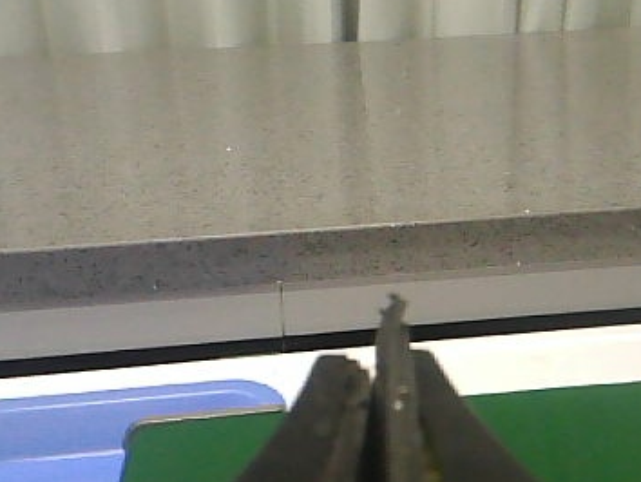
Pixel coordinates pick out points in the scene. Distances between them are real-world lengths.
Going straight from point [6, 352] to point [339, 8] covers 28.5 inches.
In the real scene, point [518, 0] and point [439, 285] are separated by 27.7 inches, point to point.
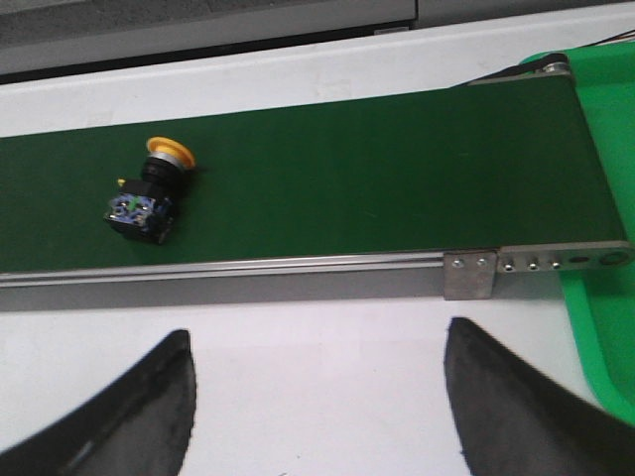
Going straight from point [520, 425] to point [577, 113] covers 13.1 inches.
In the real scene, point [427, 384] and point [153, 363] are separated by 11.1 inches, point to point.
